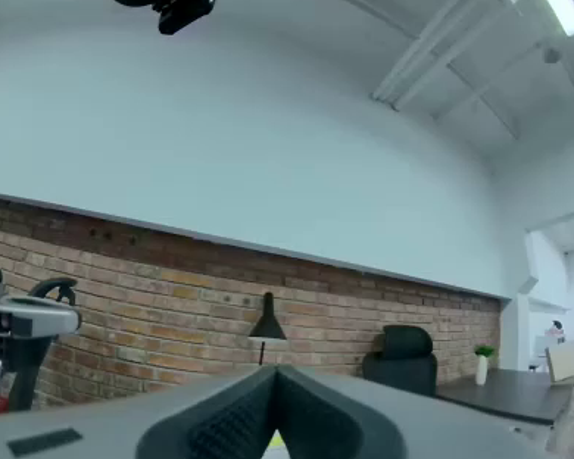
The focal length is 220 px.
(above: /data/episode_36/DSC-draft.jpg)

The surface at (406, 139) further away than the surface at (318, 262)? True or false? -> true
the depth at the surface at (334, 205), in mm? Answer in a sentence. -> It's roughly 1096 mm from the lens.
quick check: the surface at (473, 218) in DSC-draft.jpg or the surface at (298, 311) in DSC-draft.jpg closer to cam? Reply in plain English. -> The surface at (298, 311) in DSC-draft.jpg, by the look of it.
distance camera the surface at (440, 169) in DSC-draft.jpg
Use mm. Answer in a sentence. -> It's about 1640 mm away.
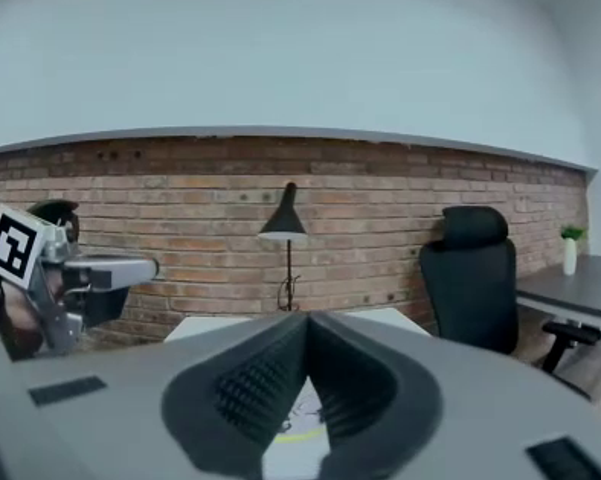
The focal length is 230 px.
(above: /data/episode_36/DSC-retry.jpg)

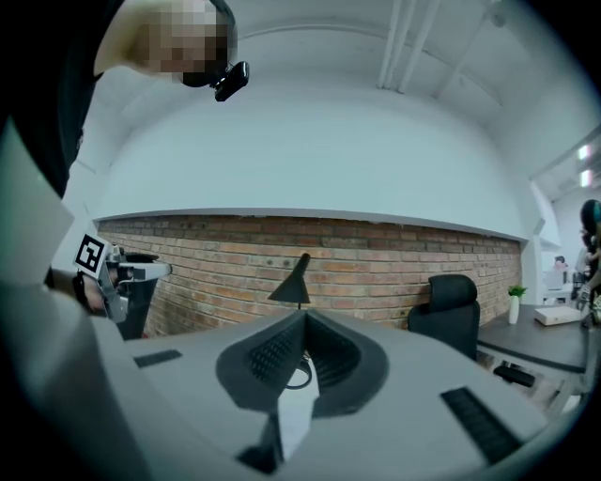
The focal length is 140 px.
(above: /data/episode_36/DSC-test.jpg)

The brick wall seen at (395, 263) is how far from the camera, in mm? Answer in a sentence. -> I'd say 669 mm.
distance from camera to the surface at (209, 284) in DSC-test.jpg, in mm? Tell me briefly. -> About 685 mm.
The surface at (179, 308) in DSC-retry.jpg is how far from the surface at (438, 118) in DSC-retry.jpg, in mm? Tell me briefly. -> roughly 1303 mm
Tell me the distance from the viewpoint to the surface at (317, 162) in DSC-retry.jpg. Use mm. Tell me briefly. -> Looks like 873 mm.
